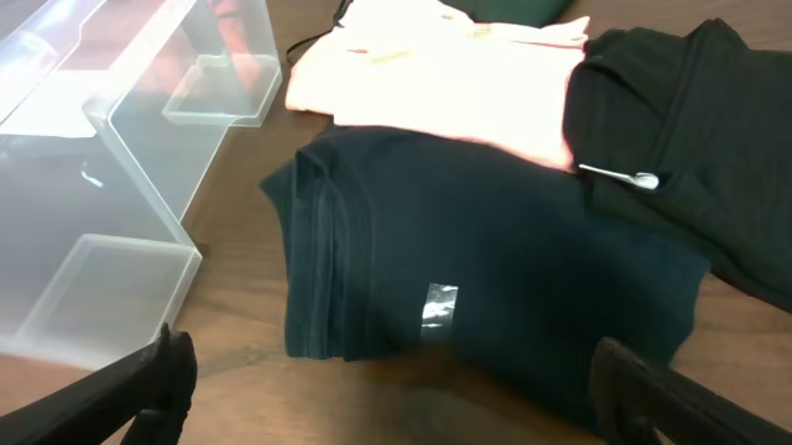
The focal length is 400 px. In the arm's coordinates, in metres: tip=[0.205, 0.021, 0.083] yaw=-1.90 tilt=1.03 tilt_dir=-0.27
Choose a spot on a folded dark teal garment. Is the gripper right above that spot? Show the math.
Folded dark teal garment: at (470, 284)
Spot straight below the gripper: (413, 423)
Gap right in the picture ≈ 0.027 m
Gap up in the picture ≈ 0.047 m
Picture right, in the arm's axes = (cos(yaw), sin(yaw)) = (cos(-1.90), sin(-1.90)) = (-0.323, -0.946)
Picture up, in the arm's axes = (-sin(yaw), cos(yaw)) = (0.946, -0.323)
Move = gap right × picture right + gap up × picture up = 0.027 × (-0.323, -0.946) + 0.047 × (0.946, -0.323) = (0.036, -0.041) m
Goal = tip + move = (0.205, 0.021) + (0.036, -0.041) = (0.241, -0.020) m
Length of the move = √(0.036² + (-0.041)²) = 0.055 m
Lined up (within 0.02 m)? 0.055 ≥ 0.02, so no
